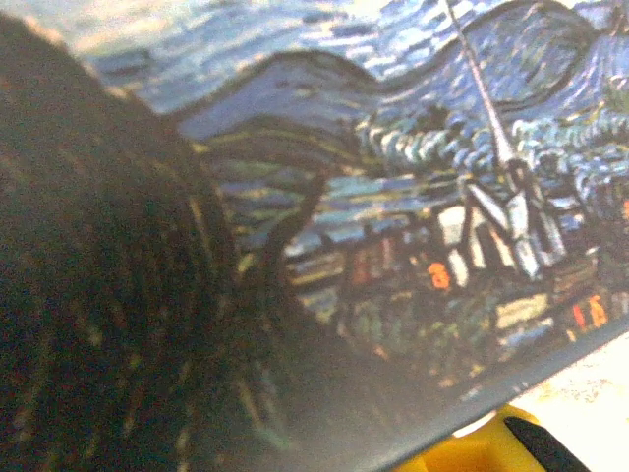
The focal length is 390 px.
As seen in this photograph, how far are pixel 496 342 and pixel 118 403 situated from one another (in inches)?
1.38

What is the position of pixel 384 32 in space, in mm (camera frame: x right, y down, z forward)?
(7, -21, 40)

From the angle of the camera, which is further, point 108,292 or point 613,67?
point 613,67

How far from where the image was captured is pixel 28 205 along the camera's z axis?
0.084ft

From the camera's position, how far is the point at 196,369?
28 mm

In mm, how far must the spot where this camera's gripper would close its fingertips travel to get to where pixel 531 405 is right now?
88

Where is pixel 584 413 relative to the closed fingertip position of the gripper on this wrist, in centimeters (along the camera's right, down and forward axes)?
(9.8, 3.2, 5.1)

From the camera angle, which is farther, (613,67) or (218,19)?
(613,67)

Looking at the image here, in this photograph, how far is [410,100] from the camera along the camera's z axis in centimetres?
4.0

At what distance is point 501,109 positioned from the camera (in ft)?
0.149

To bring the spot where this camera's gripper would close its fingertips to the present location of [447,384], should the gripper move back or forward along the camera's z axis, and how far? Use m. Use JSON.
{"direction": "back", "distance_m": 0.056}

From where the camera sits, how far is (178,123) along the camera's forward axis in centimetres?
3.0

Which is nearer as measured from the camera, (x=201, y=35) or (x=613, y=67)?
(x=201, y=35)

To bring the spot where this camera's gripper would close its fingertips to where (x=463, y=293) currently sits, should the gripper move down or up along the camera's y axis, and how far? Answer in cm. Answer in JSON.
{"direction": "up", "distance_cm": 2.9}

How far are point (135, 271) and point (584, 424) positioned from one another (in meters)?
0.174

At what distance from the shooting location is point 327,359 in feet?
0.106

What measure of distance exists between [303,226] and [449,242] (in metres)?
0.016

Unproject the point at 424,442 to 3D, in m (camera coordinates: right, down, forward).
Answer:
(0.010, 0.019, 0.035)

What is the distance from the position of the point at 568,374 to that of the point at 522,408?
0.028 m

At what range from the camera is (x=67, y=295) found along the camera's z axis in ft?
0.085

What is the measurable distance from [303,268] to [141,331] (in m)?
0.013

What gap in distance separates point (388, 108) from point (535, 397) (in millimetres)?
139

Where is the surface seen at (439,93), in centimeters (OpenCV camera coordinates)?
(1.3, -1.5, 4.2)

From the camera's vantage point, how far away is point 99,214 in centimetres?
2.7

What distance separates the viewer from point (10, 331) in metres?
0.024
